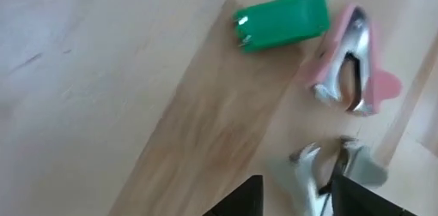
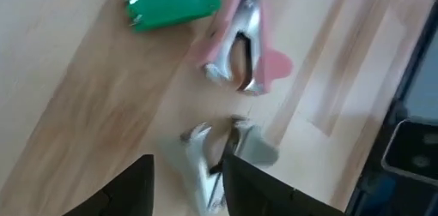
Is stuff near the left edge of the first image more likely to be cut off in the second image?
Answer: yes
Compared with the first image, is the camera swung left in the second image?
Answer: no
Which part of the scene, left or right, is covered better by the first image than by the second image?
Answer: left
